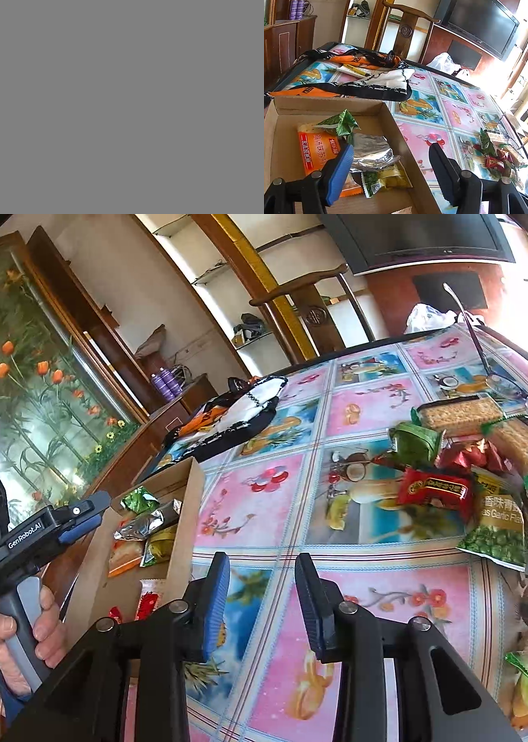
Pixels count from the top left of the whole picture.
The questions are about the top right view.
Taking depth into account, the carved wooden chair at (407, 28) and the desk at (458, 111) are 0.822 m apart.
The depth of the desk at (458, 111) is 0.409 m.
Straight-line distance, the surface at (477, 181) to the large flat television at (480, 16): 1.758 m.
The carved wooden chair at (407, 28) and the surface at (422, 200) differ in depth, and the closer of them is the surface at (422, 200).
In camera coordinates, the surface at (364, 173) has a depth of 0.167 m.
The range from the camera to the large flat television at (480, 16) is 1.161 m.
